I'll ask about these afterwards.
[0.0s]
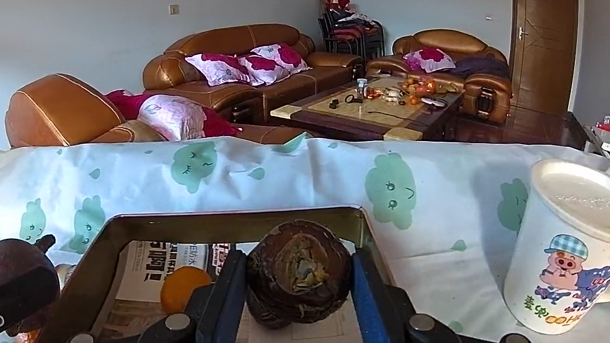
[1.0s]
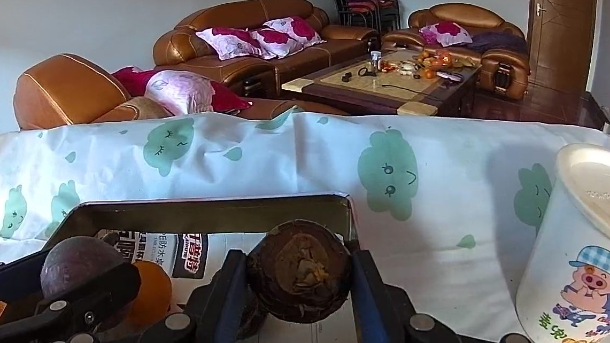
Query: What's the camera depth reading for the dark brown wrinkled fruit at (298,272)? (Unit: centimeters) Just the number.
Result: 10.6
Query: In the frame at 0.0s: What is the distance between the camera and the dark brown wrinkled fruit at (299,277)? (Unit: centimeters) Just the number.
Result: 10.6
